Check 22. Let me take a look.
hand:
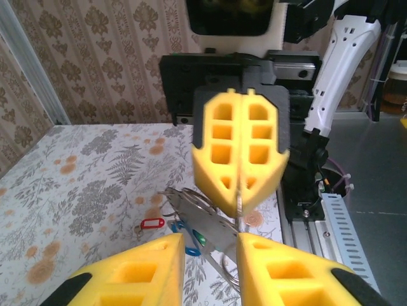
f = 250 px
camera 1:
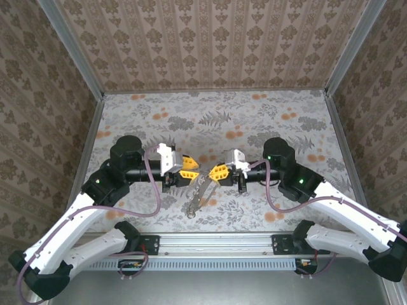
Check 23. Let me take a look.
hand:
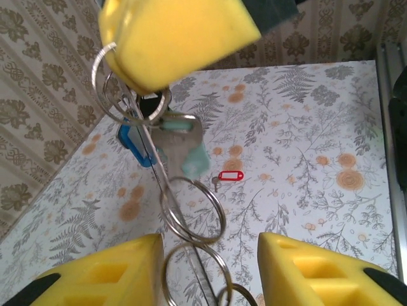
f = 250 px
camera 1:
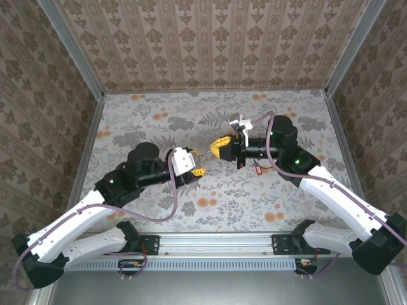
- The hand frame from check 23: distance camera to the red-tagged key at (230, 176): 470 millimeters
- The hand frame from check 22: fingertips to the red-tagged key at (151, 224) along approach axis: 314 millimeters
